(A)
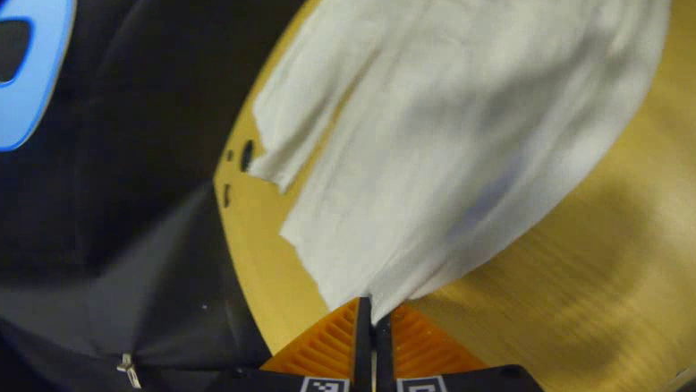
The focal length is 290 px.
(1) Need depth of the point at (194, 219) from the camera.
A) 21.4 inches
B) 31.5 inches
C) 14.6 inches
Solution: A) 21.4 inches
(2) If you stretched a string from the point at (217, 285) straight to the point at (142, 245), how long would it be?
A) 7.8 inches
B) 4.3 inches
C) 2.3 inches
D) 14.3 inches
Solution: A) 7.8 inches
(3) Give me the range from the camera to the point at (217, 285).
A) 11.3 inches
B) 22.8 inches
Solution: B) 22.8 inches
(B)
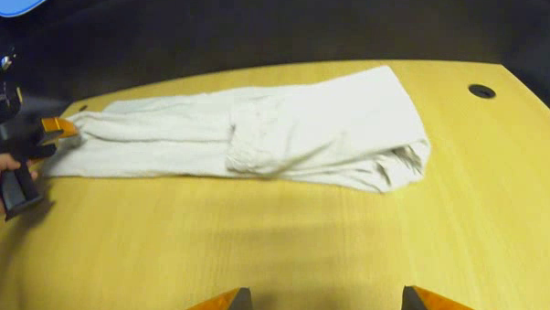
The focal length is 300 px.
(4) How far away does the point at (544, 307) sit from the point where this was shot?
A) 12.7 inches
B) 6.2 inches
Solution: B) 6.2 inches
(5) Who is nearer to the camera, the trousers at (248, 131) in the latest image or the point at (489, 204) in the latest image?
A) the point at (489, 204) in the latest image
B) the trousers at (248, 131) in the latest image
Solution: A) the point at (489, 204) in the latest image
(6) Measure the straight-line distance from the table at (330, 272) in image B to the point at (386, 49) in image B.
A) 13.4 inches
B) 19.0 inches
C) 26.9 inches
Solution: B) 19.0 inches
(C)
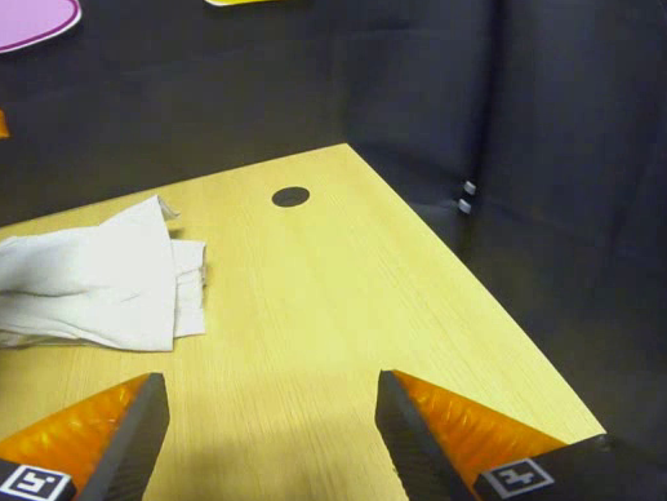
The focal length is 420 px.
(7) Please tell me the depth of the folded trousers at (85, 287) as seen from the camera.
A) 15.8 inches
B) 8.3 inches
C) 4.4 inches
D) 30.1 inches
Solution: A) 15.8 inches
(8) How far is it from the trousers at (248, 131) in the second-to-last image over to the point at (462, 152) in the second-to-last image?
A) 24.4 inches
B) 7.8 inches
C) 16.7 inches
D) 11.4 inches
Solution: D) 11.4 inches
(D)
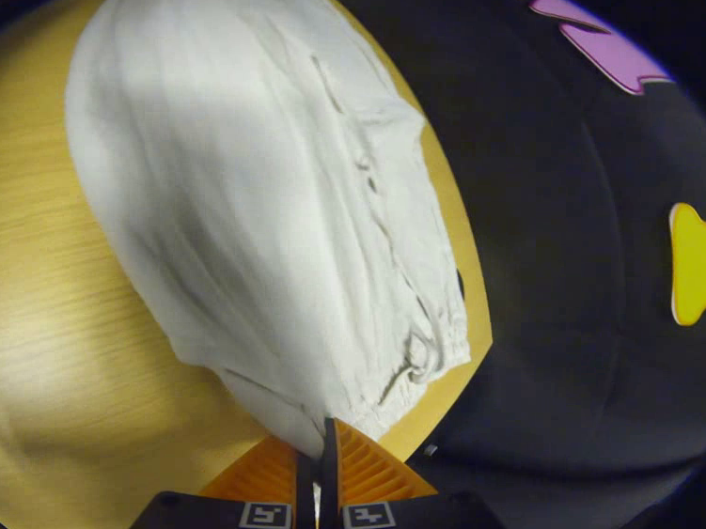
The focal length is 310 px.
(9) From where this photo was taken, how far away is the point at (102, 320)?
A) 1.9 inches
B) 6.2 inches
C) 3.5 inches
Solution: C) 3.5 inches
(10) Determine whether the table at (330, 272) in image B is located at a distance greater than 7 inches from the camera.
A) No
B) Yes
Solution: B) Yes
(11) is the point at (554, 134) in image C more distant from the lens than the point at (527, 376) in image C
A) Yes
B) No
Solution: A) Yes
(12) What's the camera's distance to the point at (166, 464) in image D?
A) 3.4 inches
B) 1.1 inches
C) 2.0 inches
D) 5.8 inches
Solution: A) 3.4 inches
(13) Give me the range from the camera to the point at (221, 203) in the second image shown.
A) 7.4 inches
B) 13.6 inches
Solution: B) 13.6 inches
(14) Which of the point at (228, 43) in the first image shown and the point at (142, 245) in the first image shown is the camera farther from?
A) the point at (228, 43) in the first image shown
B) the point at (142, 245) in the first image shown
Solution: B) the point at (142, 245) in the first image shown
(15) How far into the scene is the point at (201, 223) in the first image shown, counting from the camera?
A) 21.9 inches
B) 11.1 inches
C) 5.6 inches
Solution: A) 21.9 inches
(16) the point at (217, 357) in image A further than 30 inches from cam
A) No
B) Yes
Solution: A) No
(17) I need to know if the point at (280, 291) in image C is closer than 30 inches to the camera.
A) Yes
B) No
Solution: A) Yes
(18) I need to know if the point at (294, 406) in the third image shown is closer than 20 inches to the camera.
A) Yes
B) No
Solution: A) Yes
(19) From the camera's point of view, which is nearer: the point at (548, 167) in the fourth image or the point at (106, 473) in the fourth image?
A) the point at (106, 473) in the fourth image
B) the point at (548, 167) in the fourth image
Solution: A) the point at (106, 473) in the fourth image
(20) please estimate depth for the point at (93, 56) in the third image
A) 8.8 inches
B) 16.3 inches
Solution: B) 16.3 inches
